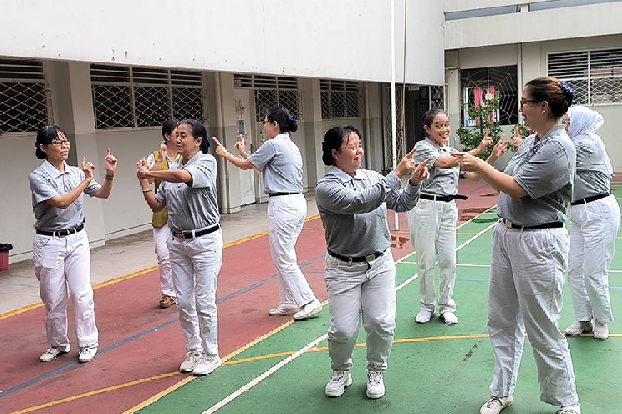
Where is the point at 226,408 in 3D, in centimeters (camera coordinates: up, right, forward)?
(-137, -58, 447)

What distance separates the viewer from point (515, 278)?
3.92 metres

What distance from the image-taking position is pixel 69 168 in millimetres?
5771

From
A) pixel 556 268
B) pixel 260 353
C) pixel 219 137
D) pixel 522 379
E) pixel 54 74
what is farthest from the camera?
pixel 219 137

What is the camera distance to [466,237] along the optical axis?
1021 centimetres

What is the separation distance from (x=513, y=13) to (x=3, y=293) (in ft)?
51.4

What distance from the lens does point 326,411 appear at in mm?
4361

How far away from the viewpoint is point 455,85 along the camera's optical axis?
20.2 metres

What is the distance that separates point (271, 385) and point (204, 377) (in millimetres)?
593

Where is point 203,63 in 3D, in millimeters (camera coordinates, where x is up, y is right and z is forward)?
(2088, -1569, 9586)

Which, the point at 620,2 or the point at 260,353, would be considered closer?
the point at 260,353

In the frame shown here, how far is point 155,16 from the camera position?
28.6 ft

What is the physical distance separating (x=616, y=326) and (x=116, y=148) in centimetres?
857

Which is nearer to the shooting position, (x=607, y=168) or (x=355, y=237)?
(x=355, y=237)

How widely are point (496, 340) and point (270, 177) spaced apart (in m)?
2.92

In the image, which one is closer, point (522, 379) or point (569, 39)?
point (522, 379)

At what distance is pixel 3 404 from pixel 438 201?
3.86 meters

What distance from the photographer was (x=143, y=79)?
1210cm

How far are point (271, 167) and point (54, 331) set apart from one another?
2.44 m

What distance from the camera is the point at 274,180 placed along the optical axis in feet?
20.9

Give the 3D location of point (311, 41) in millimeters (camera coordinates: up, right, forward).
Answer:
(3135, 6, 12433)

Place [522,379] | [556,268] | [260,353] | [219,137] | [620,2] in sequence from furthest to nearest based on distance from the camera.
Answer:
[620,2], [219,137], [260,353], [522,379], [556,268]

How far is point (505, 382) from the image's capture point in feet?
13.6
